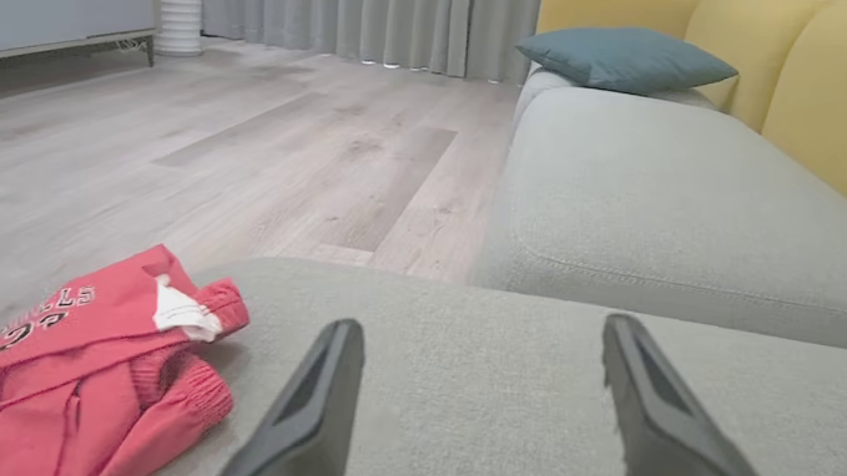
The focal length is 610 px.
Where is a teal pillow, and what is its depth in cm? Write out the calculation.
Pixel: (636, 61)
Edges: (533, 61), (721, 61)
Span in the image = 721 - 533 = 188 px
Actual span ≈ 53.2 cm
Depth = focal length × actual span / span in the image = 610 × 53.2 / 188 = 172.6 cm
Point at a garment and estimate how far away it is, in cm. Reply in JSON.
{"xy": [82, 401], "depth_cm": 26.6}
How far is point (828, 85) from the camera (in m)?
1.224
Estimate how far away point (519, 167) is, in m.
0.945
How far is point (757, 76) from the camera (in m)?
1.625
